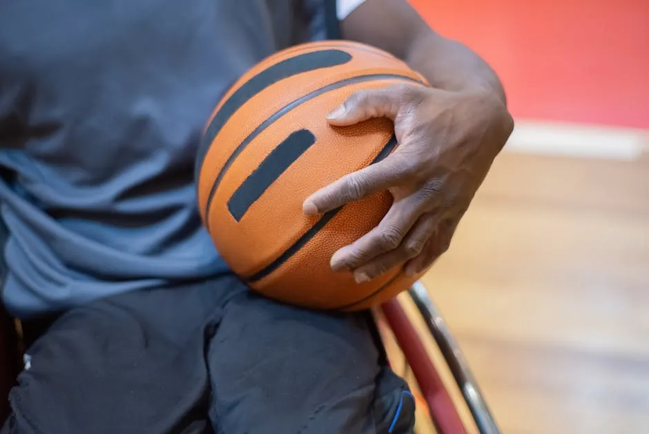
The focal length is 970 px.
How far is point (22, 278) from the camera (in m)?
0.987
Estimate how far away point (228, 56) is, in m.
0.994
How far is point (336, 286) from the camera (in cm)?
88.5
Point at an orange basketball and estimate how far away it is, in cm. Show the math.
Pixel: (294, 166)
Edges: (286, 300), (308, 43)
Span in pixels = √((308 - 286)² + (300 - 43)²) = 258 px
Real span ≈ 23.2 cm
Distance = focal length × real span / span in pixels = 970 × 23.2 / 258 = 87.2 cm
